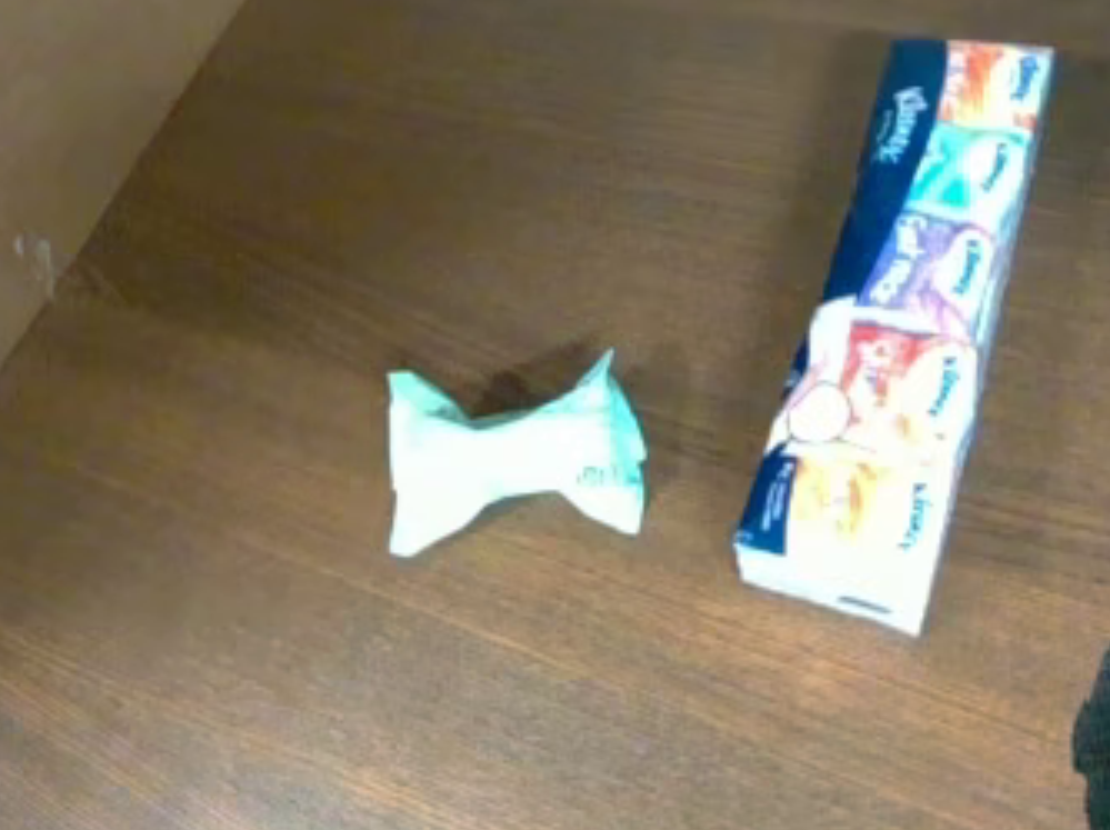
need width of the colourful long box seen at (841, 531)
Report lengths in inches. About 2.6 inches across.
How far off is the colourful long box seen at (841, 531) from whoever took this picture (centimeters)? The camera is 40.6 centimeters from the colourful long box seen at (841, 531).
